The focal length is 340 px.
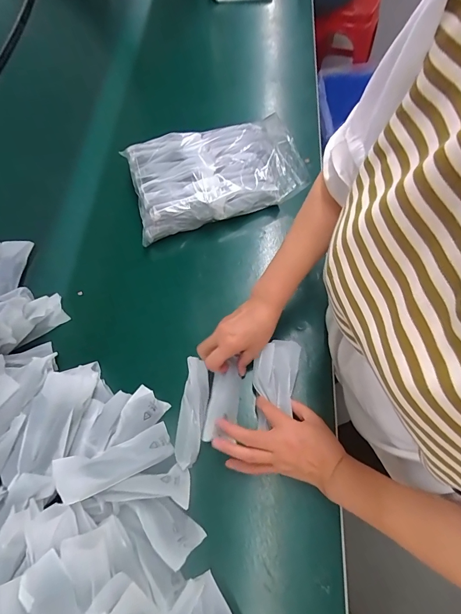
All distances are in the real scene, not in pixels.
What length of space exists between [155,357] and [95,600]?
408 mm

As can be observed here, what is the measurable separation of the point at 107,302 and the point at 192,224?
0.217 meters

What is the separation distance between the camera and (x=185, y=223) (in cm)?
63.1

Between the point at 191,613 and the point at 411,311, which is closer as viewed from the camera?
the point at 411,311

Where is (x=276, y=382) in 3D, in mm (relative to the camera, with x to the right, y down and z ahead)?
(67, 109, 491)

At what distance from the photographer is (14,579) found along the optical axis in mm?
352

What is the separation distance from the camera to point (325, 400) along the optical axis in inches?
20.26

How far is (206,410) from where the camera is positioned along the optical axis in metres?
0.484

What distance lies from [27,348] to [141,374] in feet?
0.707

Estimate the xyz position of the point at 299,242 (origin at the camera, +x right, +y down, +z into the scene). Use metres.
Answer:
(0.094, -0.087, 0.464)

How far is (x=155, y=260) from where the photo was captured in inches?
25.80

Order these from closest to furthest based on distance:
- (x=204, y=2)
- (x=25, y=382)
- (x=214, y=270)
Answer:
(x=25, y=382), (x=214, y=270), (x=204, y=2)

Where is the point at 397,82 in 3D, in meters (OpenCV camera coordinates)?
(0.121, -0.163, 0.247)

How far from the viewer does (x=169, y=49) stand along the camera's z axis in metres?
1.034

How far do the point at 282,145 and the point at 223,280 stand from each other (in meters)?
0.284

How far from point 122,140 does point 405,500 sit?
1199 millimetres

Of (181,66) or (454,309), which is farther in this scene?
(181,66)

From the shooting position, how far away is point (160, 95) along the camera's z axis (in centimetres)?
112.8

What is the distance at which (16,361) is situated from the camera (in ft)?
1.740

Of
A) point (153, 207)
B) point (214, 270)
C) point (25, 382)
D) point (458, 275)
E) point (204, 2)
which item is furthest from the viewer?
point (204, 2)

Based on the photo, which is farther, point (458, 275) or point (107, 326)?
point (107, 326)

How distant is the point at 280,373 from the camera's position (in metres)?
0.497

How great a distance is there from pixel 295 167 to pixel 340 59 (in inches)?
57.07
